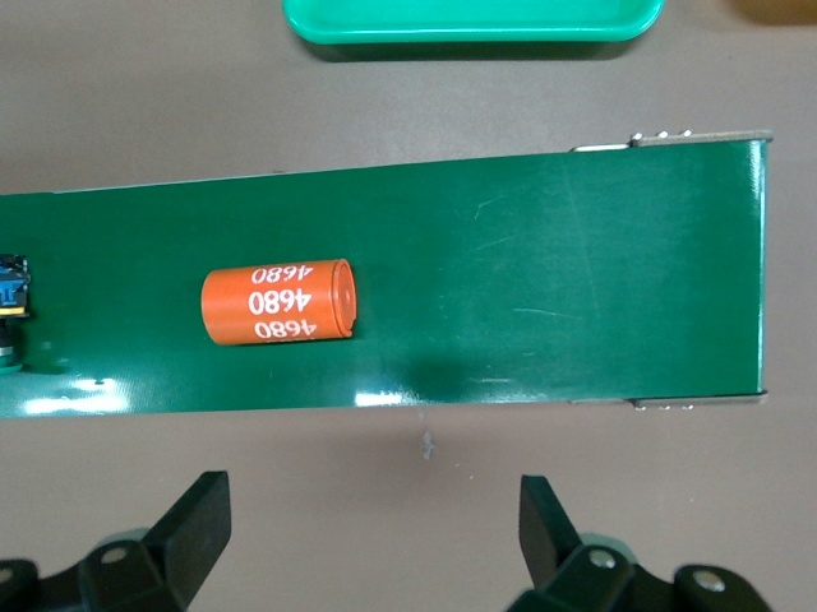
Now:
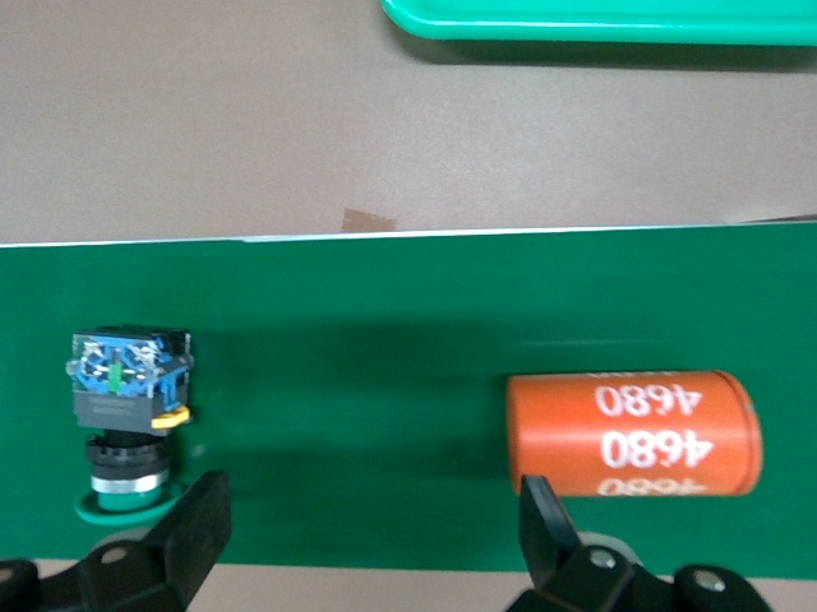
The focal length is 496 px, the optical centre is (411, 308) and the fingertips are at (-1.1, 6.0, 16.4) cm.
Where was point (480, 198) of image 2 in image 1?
[369, 158]
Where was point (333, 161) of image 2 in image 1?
[262, 134]
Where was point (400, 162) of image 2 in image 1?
[310, 133]
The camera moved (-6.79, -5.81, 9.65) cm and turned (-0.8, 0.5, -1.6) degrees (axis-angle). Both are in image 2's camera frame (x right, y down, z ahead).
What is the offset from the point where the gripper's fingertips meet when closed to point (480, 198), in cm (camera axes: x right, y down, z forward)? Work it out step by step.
Match in image 1: (369, 158)
Lens distortion: small
Corrected for the turn = (369, 158) rotated by (0.8, -0.5, 1.6) degrees = (369, 149)
Parallax in x = 369 - 480 = -111 px
Pixels from centre = 369 - 411 = -42 px
Depth = (focal length * move right - pixels from centre * move ahead) / parallax = (496 * (-6.79) - (-42) * 9.65) / (-111) = (-3367.84 - (-405.3)) / (-111) = -2962.54 / (-111) = 26.7 cm
Right of the camera = (x - centre x) * depth / focal length = (480 - 411) * 26.7 / 496 = 3.7 cm
Down from the camera = (y - centre y) * depth / focal length = (198 - 308) * 26.7 / 496 = -5.9 cm
From the fingertips = (right, down, depth) - fingertips = (3.7, -5.9, 26.7) - (-1.1, 6.0, 16.4) = (4.8, -11.9, 10.3) cm
If I closed now, would that point be between the fingertips? no
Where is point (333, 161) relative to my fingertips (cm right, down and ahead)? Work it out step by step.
Match in image 1: (262, 134)
Lens distortion: small
Corrected for the turn = (262, 134) rotated by (0.8, -0.5, 1.6) degrees = (262, 122)
Parallax in x = 262 - 333 = -71 px
Pixels from centre = 262 - 411 = -149 px
Depth = (focal length * move right - pixels from centre * move ahead) / parallax = (496 * (-6.79) - (-149) * 9.65) / (-71) = (-3367.84 - (-1437.85)) / (-71) = -1929.99 / (-71) = 27.2 cm
Right of the camera = (x - centre x) * depth / focal length = (333 - 411) * 27.2 / 496 = -4.3 cm
Down from the camera = (y - centre y) * depth / focal length = (161 - 308) * 27.2 / 496 = -8.1 cm
From the fingertips = (right, down, depth) - fingertips = (-4.3, -8.1, 27.2) - (-1.1, 6.0, 16.4) = (-3.2, -14.1, 10.8) cm
If I closed now, would that point be between the fingertips? no
